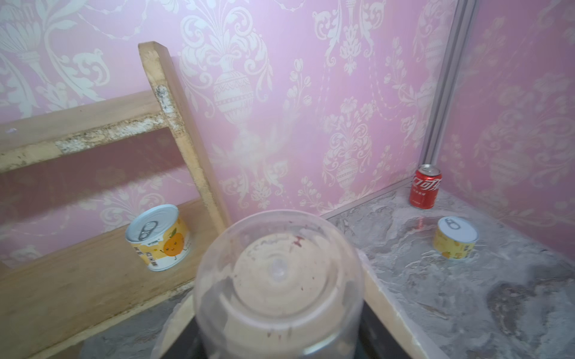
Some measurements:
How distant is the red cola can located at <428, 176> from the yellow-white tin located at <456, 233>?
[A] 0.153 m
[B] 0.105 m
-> A
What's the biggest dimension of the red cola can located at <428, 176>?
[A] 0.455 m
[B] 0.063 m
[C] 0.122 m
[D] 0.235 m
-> C
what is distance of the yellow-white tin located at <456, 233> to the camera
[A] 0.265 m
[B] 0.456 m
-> B
